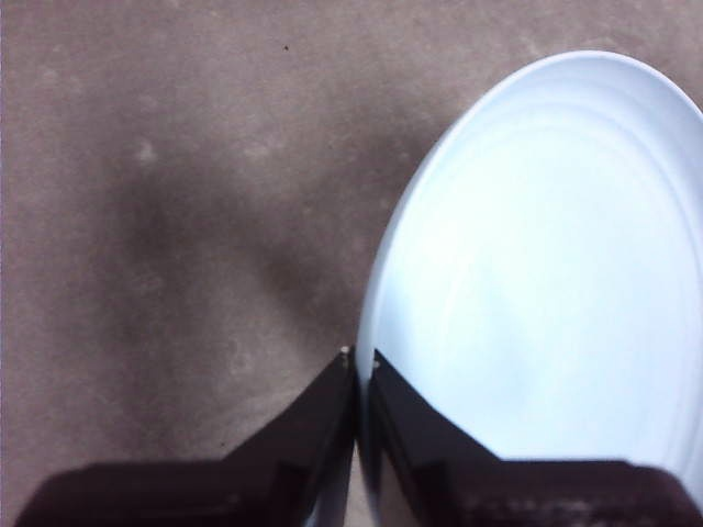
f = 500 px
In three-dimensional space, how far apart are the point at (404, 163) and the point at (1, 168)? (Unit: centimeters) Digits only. 26.5
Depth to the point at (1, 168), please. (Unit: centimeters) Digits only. 31.3
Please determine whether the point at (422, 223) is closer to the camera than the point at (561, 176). yep
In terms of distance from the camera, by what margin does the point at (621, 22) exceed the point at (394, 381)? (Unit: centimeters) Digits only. 36.0
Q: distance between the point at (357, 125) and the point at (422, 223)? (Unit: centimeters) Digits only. 23.6
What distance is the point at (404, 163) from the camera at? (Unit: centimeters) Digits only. 37.2
